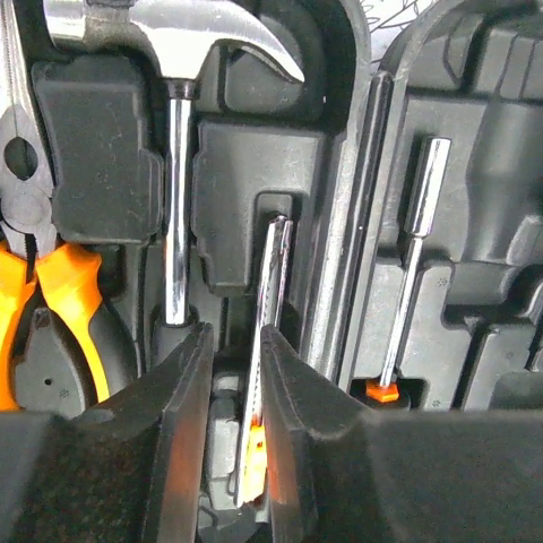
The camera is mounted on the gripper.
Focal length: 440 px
After spinning the image half a turn, is the tool case located at 499,78 on the left-hand side?
(A) yes
(B) no
=> (A)
Drag the thin metal shaft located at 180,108 horizontally toward the nearest side edge of the frame. Which of its sides is at the front, left or right?
(A) left
(B) right
=> (A)
Pushed sideways the long way to the frame's border, which border does the tool case located at 499,78 hit, left or right?
(A) right
(B) left
=> (B)
